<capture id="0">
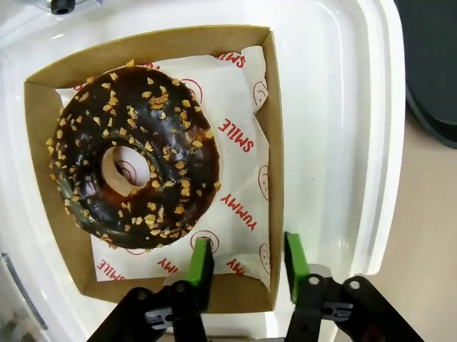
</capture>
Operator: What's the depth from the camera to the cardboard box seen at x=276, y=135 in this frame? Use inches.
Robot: 4.6 inches
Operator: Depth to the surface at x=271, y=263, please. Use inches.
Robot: 5.7 inches
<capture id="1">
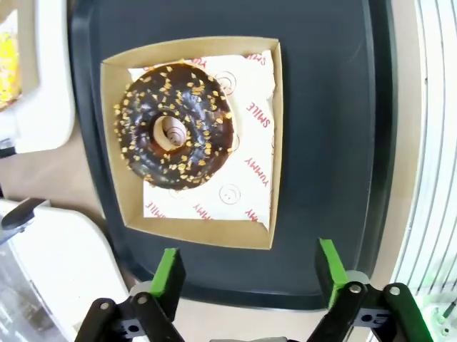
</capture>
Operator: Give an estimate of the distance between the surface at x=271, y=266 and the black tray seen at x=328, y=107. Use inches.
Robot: 6.1 inches
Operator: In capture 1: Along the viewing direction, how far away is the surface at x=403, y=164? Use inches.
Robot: 6.8 inches
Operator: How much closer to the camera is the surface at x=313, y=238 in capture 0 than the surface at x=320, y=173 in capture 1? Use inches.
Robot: 1.5 inches
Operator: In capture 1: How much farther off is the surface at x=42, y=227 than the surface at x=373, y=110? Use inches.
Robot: 5.1 inches
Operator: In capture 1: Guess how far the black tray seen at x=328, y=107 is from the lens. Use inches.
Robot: 6.9 inches
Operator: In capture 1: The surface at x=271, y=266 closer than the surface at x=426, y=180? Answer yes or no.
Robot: yes
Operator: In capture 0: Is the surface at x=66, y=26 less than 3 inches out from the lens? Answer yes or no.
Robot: no
